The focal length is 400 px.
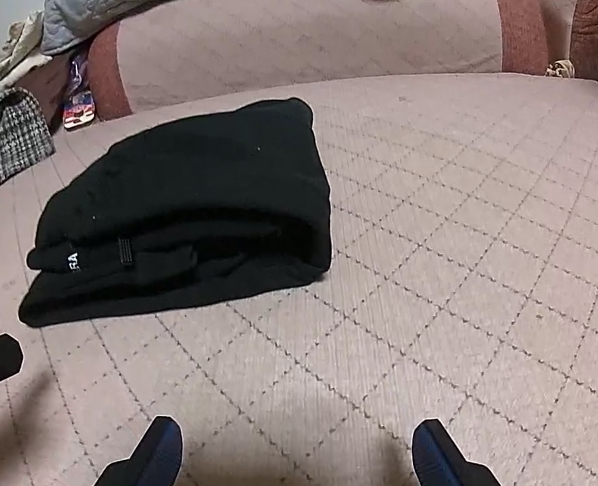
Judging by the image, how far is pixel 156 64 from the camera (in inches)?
24.02

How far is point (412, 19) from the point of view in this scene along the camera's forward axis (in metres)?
0.541

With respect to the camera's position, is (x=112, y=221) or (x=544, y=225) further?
(x=544, y=225)

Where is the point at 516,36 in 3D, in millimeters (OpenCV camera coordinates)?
(349, -356, 533)

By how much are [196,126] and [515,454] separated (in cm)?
28.0

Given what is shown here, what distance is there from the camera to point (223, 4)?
22.49 inches

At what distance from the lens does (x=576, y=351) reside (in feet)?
0.493

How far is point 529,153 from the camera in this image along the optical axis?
0.309 metres

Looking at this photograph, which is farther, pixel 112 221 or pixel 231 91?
pixel 231 91

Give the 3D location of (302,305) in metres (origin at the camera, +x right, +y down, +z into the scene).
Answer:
(0.002, 0.032, 0.205)

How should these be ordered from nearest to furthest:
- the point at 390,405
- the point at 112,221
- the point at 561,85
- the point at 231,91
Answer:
the point at 390,405, the point at 112,221, the point at 561,85, the point at 231,91

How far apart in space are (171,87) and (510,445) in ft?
2.220

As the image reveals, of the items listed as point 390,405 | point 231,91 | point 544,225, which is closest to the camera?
point 390,405

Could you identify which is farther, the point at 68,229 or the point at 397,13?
the point at 397,13

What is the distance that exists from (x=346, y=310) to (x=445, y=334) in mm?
50

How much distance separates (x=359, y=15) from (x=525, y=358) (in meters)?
0.566

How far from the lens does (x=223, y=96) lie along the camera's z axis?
0.588m

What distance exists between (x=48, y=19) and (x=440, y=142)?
71.6 cm

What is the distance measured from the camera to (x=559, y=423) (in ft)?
0.411

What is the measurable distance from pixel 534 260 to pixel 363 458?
0.151 m

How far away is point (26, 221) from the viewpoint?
361 millimetres

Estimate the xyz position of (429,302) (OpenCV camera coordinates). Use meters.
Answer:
(0.065, 0.029, 0.193)

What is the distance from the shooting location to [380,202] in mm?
272
